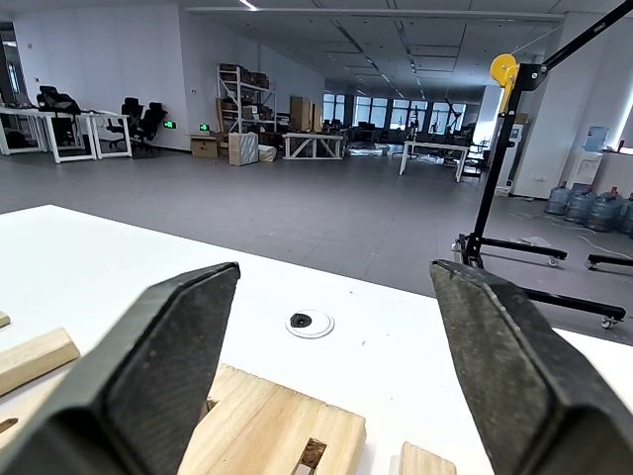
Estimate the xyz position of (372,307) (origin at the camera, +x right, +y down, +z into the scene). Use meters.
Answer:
(0.063, 0.073, 0.402)

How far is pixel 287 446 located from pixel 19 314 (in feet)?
1.18

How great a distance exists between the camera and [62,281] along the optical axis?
0.41 m

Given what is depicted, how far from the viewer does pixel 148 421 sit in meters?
0.06

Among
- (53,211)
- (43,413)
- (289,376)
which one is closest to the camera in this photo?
(43,413)

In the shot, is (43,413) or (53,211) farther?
(53,211)

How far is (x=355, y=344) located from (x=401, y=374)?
0.187 feet

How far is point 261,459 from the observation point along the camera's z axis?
0.19 meters

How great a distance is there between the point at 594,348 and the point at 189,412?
1.479 feet

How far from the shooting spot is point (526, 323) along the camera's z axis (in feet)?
0.20

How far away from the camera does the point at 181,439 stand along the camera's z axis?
2.64 inches

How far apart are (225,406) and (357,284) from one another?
0.27 metres

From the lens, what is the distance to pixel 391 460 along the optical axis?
0.22m

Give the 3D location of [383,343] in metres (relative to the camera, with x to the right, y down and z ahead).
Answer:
(0.065, 0.102, 0.337)

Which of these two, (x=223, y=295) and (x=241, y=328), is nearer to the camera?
(x=223, y=295)

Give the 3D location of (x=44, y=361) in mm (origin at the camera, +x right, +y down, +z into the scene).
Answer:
(-249, 96, 263)

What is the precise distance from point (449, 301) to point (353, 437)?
0.17 meters

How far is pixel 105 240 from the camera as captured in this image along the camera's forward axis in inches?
21.08

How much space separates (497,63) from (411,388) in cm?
196.7

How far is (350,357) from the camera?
314 mm

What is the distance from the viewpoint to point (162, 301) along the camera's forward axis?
6.6 centimetres

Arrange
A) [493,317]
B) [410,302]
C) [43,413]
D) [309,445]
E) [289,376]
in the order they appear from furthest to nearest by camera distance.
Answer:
[410,302]
[289,376]
[309,445]
[493,317]
[43,413]

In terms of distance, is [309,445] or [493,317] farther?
[309,445]
